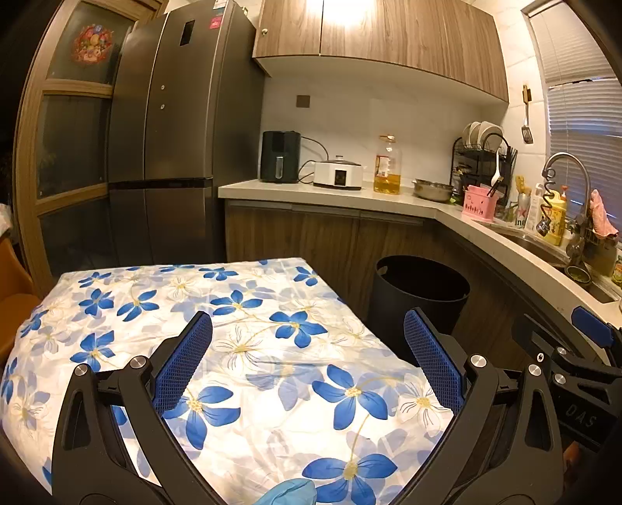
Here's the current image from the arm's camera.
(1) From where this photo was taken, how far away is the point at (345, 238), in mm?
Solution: 1022 mm
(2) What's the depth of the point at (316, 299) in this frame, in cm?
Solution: 49.9 cm
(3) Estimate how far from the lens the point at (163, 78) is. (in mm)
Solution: 716 mm
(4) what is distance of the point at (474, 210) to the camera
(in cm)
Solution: 83.6 cm
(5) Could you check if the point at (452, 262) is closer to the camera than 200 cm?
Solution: yes
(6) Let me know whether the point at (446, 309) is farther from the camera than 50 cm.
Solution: no
